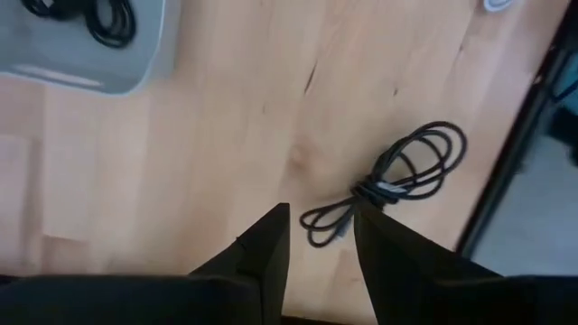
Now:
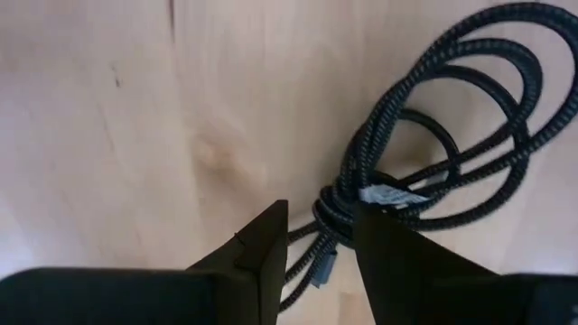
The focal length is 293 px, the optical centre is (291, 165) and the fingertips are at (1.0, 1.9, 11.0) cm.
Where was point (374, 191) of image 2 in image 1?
[383, 184]
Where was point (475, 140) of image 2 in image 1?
[425, 169]
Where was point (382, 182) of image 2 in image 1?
[388, 181]
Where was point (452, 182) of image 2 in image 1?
[414, 185]
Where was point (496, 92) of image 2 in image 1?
[435, 151]
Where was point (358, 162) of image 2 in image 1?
[381, 170]
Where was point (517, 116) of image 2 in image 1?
[444, 161]
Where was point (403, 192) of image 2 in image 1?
[395, 186]
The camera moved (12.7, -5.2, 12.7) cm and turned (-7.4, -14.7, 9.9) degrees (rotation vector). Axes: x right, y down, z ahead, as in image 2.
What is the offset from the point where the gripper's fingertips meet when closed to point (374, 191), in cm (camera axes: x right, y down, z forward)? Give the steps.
Match in image 1: (383, 184)
Lens distortion: small
Without the rotation = (383, 184) rotated by (7.4, 14.7, -9.9) degrees = (474, 121)
Parallax in x = 474 - 374 = 100 px
Pixels from centre = 474 - 291 = 183 px
Depth = (focal length · move right - pixels from centre · move ahead) / parallax = (293 · 12.7 - 183 · 12.7) / 100 = (3721.1 - 2324.1) / 100 = 1397 / 100 = 14.0 cm
Right of the camera = (x - centre x) · depth / focal length = (374 - 291) · 14.0 / 293 = 4.0 cm
Down from the camera = (y - centre y) · depth / focal length = (191 - 165) · 14.0 / 293 = 1.2 cm
Offset = (right, down, depth) - fingertips = (4.0, 1.2, 14.0) - (1.0, 1.9, 11.0) = (3.0, -0.7, 3.0) cm
Would closing now pinch that exact spot? no
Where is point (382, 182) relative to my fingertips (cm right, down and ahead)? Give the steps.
Match in image 1: (388, 181)
Lens distortion: small
Without the rotation = (388, 181) rotated by (7.4, 14.7, -9.9) degrees = (480, 116)
Parallax in x = 480 - 382 = 98 px
Pixels from centre = 480 - 291 = 189 px
Depth = (focal length · move right - pixels from centre · move ahead) / parallax = (293 · 12.7 - 189 · 12.7) / 98 = (3721.1 - 2400.3) / 98 = 1320.8 / 98 = 13.5 cm
Right of the camera = (x - centre x) · depth / focal length = (382 - 291) · 13.5 / 293 = 4.2 cm
Down from the camera = (y - centre y) · depth / focal length = (182 - 165) · 13.5 / 293 = 0.8 cm
Offset = (right, down, depth) - fingertips = (4.2, 0.8, 13.5) - (1.0, 1.9, 11.0) = (3.2, -1.1, 2.5) cm
Would closing now pinch that exact spot? no
